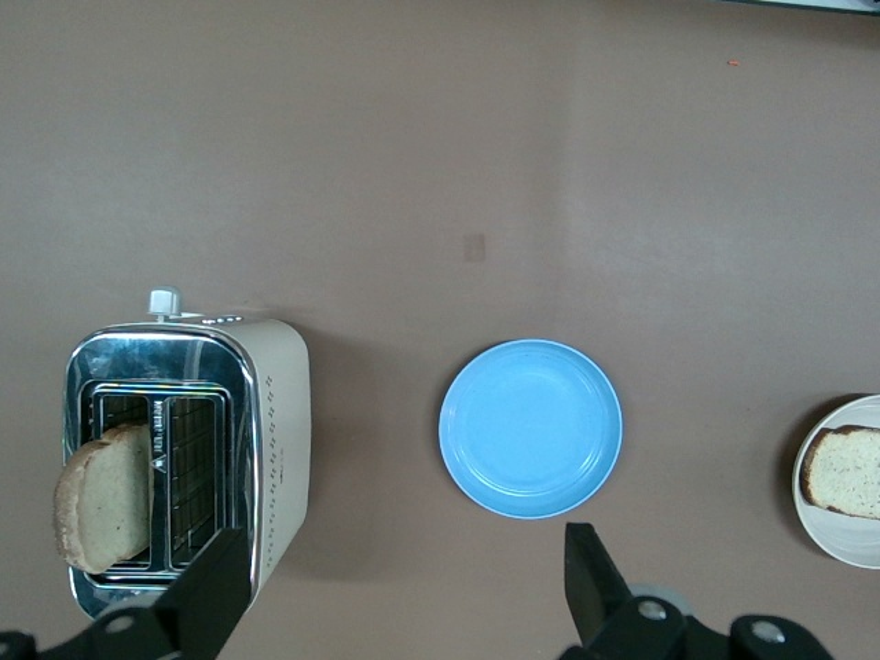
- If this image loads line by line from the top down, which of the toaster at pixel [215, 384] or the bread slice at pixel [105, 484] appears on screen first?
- the toaster
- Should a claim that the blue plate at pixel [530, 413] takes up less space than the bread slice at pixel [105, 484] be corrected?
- yes
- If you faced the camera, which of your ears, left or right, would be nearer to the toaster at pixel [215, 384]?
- right
